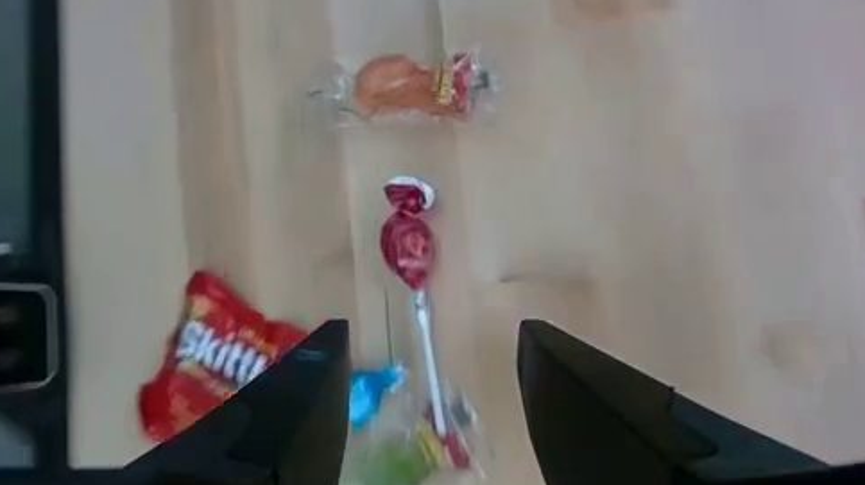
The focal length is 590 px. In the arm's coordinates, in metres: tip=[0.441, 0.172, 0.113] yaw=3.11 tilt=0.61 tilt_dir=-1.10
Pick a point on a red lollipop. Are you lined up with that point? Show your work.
Red lollipop: pixel (409, 255)
Where the gripper would land, going straight down: (517, 350)
Error right in the picture ≈ -0.038 m
Error up in the picture ≈ 0.036 m
Picture right, in the arm's axes = (cos(yaw), sin(yaw)) = (cos(3.11), sin(3.11)) = (-1.000, 0.032)
Picture up, in the arm's axes = (-sin(yaw), cos(yaw)) = (-0.032, -1.000)
Move = error right · picture right + error up · picture up = -0.038 · (-1.000, 0.032) + 0.036 · (-0.032, -1.000) = (0.037, -0.037) m
New position = tip + move = (0.441, 0.172) + (0.037, -0.037) = (0.478, 0.135) m
Length of the move = √(0.037² + (-0.037)²) = 0.052 m
Lined up (within 0.02 m)? 0.052 ≥ 0.02, so no
